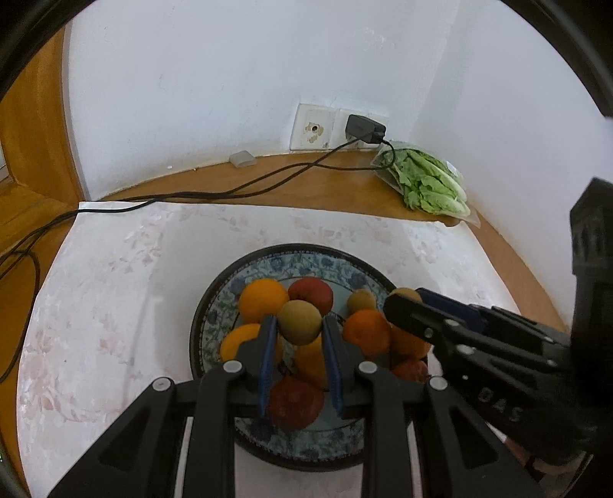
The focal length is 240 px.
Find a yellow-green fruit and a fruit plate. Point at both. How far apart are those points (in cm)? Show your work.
Yellow-green fruit: at (299, 318), depth ≈ 11.3 cm
Fruit plate: at (330, 443), depth ≈ 11.3 cm
Offset in the image plane ≈ 8.7 cm
Depth offset = 11.3 - 11.3 = 0.0 cm
Straight-line distance = √(offset in the image plane² + depth offset²) = √(8.7² + 0.0²) = 8.7 cm
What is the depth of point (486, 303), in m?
0.232
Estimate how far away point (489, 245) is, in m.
0.363
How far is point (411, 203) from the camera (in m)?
0.345
